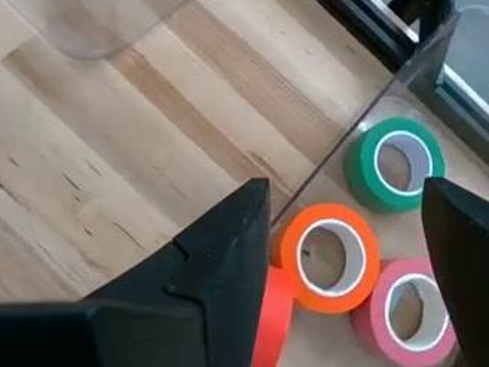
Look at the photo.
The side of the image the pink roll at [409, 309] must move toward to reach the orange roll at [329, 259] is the left.
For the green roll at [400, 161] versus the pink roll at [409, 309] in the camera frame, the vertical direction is up.
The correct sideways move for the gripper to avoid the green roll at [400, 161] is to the left.
